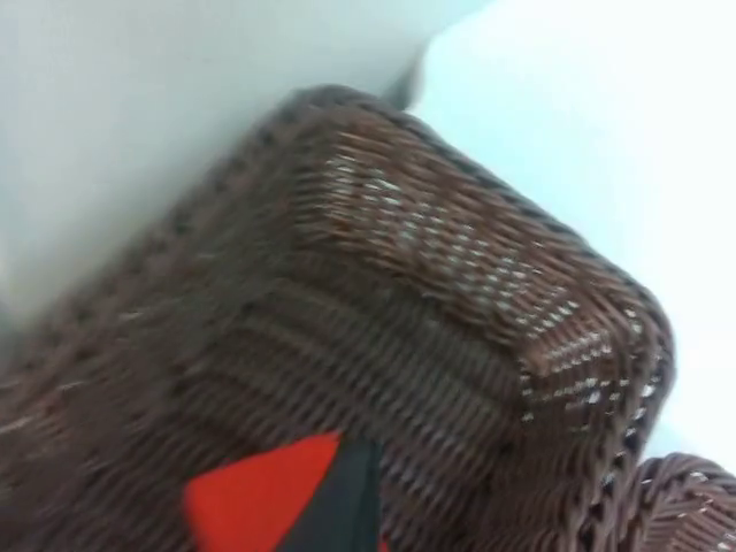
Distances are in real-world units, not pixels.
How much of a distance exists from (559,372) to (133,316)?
0.18m

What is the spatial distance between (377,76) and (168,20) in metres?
0.18

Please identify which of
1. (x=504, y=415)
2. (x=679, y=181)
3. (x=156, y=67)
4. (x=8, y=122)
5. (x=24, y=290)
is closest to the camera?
(x=8, y=122)

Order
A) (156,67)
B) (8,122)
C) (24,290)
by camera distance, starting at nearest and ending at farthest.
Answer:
(8,122)
(156,67)
(24,290)

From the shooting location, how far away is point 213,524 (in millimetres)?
215

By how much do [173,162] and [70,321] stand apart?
0.329ft

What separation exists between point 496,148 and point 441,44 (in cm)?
8.0

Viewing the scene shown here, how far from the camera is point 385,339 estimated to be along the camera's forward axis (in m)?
0.32

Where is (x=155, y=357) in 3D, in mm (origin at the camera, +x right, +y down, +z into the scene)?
(-81, 26, 266)

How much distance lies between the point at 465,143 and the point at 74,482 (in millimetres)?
268

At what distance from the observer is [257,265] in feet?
0.99

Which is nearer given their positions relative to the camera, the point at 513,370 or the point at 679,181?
the point at 513,370

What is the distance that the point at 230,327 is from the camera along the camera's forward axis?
302 millimetres

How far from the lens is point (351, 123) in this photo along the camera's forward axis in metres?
0.30

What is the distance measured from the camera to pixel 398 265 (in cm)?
33.1

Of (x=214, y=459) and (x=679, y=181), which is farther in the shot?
(x=679, y=181)

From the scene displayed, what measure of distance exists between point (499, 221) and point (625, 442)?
0.10m

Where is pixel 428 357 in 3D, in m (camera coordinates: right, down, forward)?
(0.026, 0.031, 0.321)

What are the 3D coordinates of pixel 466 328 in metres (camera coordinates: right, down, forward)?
(0.044, 0.019, 0.332)

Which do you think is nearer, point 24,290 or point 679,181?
point 24,290

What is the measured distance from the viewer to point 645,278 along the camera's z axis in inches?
15.69

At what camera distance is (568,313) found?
310 millimetres

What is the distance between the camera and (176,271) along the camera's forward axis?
25.4 cm
